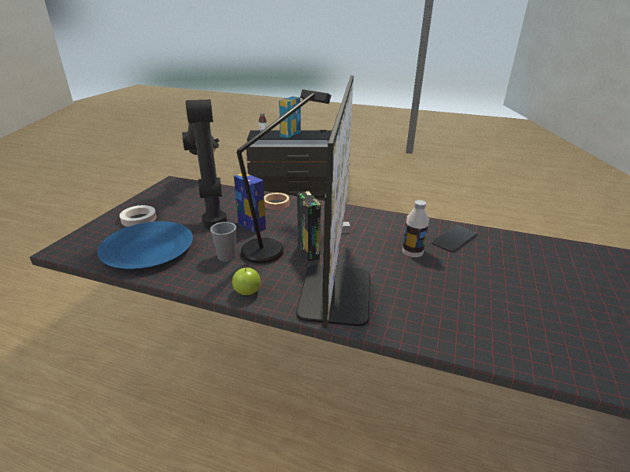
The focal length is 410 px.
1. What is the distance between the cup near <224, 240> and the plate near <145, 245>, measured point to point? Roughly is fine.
0.3 m
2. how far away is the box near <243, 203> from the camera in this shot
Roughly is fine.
1.3 m
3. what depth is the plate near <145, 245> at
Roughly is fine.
1.2 m
